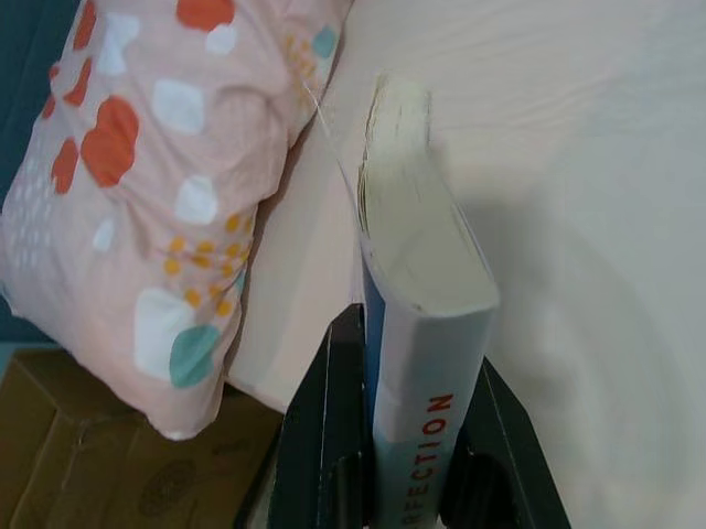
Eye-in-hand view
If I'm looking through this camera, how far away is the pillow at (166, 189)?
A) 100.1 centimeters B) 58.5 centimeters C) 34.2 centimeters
C)

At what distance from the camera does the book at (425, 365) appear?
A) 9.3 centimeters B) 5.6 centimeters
B)

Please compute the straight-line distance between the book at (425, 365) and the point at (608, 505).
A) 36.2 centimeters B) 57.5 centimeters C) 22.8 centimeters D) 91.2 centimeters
C)

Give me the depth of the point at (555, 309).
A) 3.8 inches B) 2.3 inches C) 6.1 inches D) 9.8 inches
D)

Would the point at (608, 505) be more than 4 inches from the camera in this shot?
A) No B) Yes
B)

